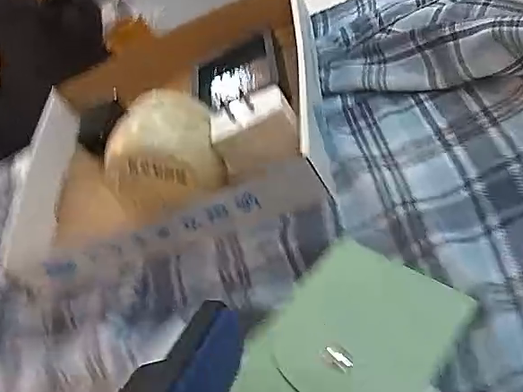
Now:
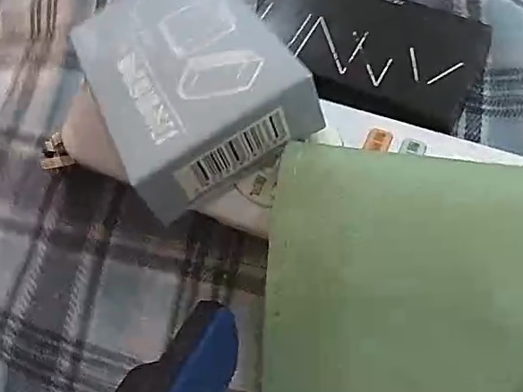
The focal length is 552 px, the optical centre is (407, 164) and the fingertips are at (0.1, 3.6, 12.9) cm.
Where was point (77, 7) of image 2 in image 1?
[117, 359]
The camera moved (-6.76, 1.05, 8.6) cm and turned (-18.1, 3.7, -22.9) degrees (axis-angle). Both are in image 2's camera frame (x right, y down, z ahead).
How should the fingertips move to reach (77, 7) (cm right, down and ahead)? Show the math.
Match in image 1: (117, 359)
Lens distortion: too large to triangulate
Depth by eye ≈ 17.2 cm
Right of the camera ≈ -12.2 cm
Down from the camera ≈ -5.8 cm
Offset = (right, down, depth) − fingertips = (-12.2, -5.8, 17.2) − (0.1, 3.6, 12.9) = (-12.3, -9.4, 4.3) cm
Between the fingers? no
